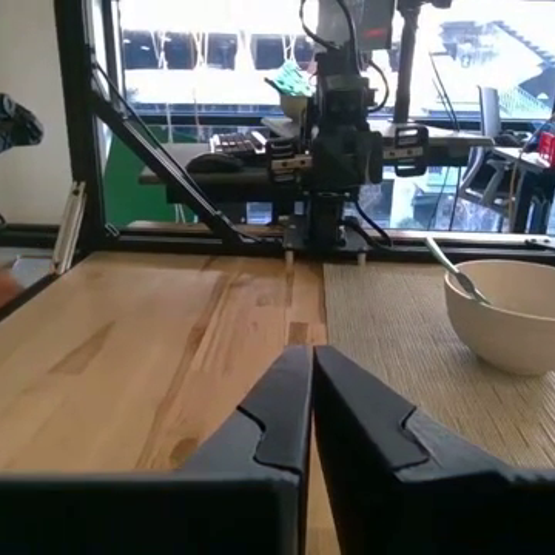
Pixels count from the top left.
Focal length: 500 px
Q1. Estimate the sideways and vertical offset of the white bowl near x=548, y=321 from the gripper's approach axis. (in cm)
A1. 21.6 right / 11.7 down

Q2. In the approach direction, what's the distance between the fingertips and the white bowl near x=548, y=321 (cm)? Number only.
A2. 27.0

